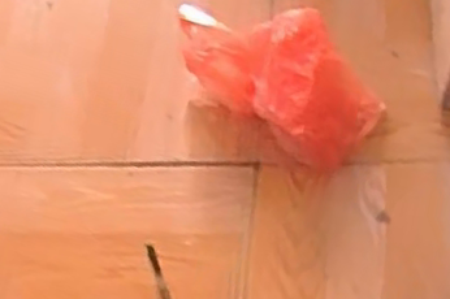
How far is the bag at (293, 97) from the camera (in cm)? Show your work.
Endpoints: (181, 6), (365, 140)
Real span: about 19.2 cm
Span in the image = sqrt((365 - 181)^2 + (140 - 6)^2) = 228 px
Focal length: about 840 px
Distance = focal length * real span / span in the image = 840 * 19.2 / 228 = 70.7 cm
